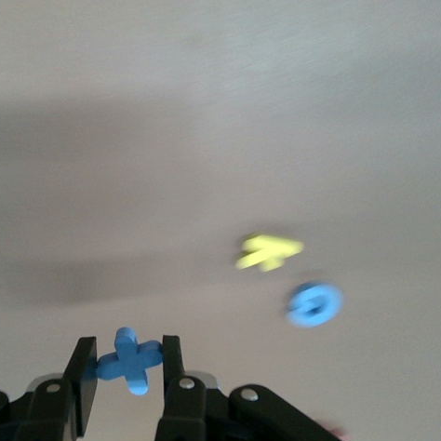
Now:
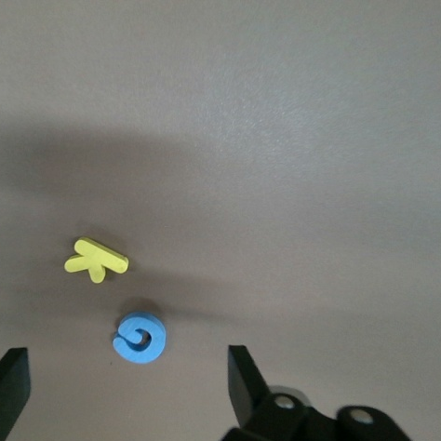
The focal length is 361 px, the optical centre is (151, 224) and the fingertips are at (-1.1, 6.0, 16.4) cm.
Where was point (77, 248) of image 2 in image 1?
[249, 245]
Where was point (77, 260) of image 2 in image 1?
[254, 254]
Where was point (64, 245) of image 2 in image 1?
[232, 245]
